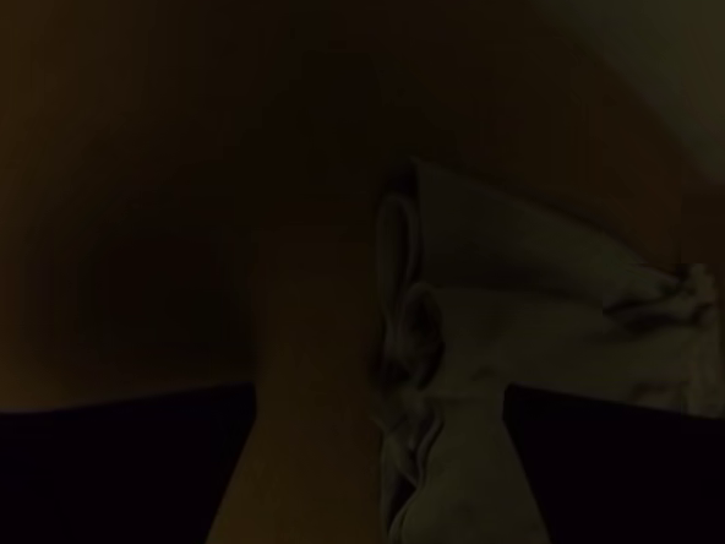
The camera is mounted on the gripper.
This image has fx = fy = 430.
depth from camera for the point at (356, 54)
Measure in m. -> About 0.163 m.
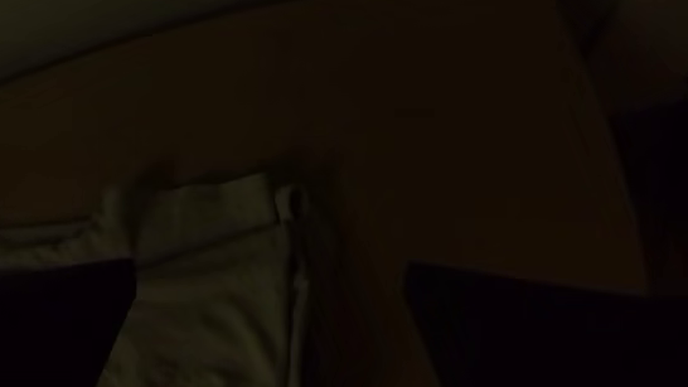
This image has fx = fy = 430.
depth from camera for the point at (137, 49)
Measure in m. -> About 0.410 m.
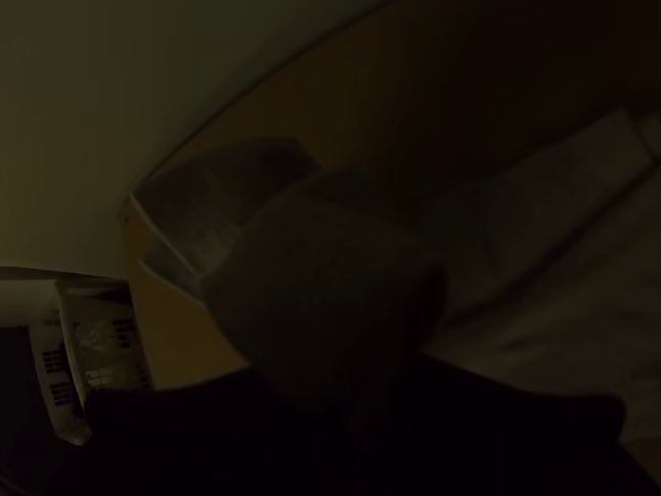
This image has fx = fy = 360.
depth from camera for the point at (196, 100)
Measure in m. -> About 0.345 m.
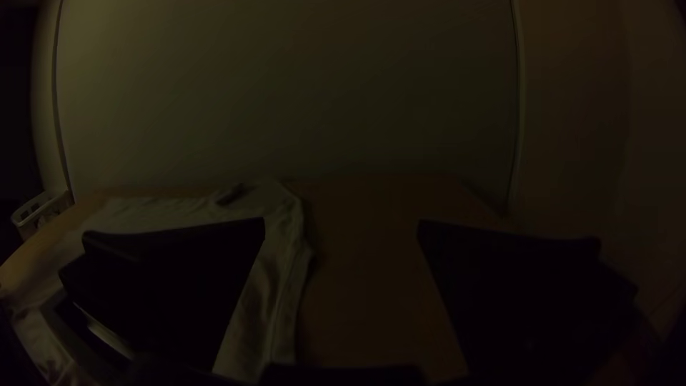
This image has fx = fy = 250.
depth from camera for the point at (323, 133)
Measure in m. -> About 0.579 m.
